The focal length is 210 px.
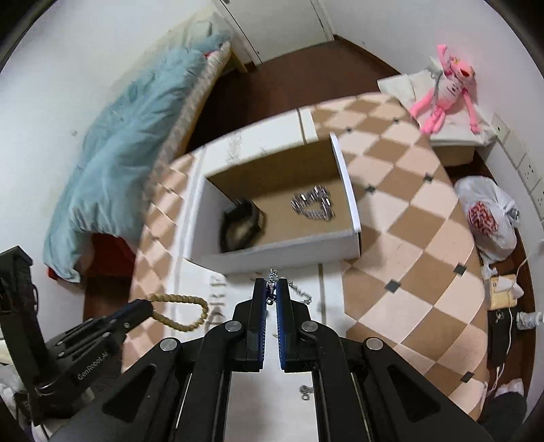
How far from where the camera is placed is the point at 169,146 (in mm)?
604

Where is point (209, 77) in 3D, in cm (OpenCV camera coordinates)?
(-35.5, -89.1, 93.9)

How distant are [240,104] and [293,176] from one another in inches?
57.94

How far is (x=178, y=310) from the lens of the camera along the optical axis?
28.3 cm

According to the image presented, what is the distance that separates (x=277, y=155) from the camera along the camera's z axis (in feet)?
0.779

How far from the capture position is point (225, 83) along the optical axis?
182.1 cm

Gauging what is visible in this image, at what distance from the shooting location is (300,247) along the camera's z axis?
18.1 centimetres

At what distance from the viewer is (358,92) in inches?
37.71

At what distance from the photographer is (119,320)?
13.4 cm

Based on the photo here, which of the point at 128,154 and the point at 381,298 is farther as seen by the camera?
the point at 128,154

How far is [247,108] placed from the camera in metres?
1.329

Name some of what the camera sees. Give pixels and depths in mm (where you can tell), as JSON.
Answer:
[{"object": "plastic bag", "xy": [486, 214]}, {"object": "checkered cloth", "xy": [408, 238], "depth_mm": 194}, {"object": "pink plush toy", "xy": [445, 85]}, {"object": "black bangle", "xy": [240, 221]}, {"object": "silver chain", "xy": [296, 289]}, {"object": "silver bracelet", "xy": [313, 204]}]

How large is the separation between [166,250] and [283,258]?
0.250 meters

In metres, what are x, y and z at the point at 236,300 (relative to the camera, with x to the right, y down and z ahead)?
(-0.042, 0.086, 0.252)

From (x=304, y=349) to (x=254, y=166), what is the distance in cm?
22.4

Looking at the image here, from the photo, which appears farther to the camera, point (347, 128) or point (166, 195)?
point (166, 195)

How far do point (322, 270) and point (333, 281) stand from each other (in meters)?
0.017

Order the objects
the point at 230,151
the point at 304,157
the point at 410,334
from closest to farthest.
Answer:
the point at 410,334, the point at 304,157, the point at 230,151
